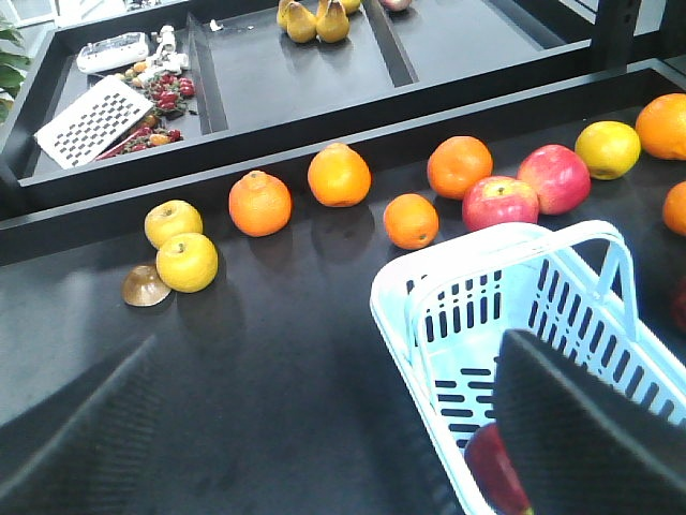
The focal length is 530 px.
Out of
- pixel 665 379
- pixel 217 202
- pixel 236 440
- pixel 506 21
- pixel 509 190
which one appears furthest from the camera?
pixel 506 21

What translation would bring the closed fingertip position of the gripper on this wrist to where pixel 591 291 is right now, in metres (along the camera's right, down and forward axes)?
(0.230, 0.019, 0.352)

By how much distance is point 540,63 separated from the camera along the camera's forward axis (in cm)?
91.2

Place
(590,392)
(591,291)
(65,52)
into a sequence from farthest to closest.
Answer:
(65,52) → (591,291) → (590,392)

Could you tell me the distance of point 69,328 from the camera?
0.724m

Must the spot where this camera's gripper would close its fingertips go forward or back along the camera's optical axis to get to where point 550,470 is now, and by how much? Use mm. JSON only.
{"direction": "back", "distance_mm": 31}

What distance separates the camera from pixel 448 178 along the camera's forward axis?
2.443 feet

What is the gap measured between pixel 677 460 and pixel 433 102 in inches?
35.19

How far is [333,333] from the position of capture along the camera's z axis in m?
0.652

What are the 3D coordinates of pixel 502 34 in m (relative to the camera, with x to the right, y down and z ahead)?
(0.362, -0.424, 1.128)

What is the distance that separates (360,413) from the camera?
0.572 m

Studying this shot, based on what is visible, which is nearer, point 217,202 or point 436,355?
point 436,355

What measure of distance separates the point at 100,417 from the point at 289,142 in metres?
0.851

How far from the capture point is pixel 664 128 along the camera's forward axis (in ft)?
2.409

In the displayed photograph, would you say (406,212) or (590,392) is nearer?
(590,392)

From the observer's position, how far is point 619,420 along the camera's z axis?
0.269 ft

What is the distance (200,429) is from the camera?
23.08 inches

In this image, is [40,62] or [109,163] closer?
[109,163]

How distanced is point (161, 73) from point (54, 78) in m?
0.293

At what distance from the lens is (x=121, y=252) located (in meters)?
0.820

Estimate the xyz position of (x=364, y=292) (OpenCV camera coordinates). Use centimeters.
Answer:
(4.4, 7.4, 68.7)

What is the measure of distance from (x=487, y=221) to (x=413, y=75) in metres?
0.465

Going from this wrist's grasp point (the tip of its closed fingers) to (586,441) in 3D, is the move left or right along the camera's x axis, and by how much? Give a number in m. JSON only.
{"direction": "right", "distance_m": 0.037}

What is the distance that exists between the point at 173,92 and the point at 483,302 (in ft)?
2.680

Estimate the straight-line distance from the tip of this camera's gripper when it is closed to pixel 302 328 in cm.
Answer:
55.0

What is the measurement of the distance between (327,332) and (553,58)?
0.624 metres

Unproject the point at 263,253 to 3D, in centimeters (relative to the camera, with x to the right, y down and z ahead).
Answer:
(-9.8, 2.7, 77.1)
